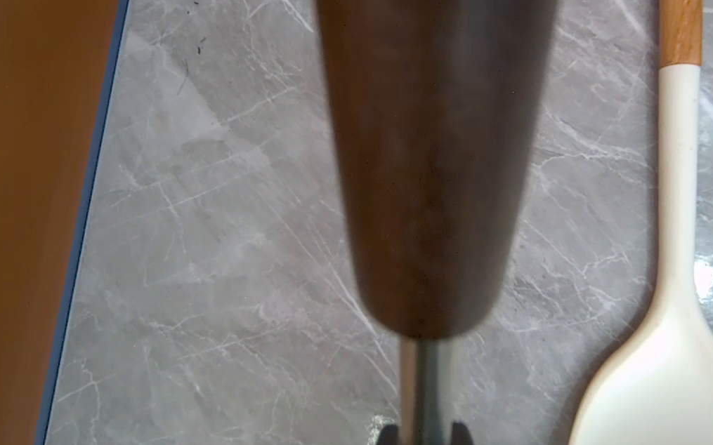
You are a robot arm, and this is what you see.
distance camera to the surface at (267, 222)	27.6 cm
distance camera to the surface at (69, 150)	35.1 cm
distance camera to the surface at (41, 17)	32.1 cm
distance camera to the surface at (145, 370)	29.5 cm
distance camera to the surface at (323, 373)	25.9 cm
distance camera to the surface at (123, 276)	30.5 cm
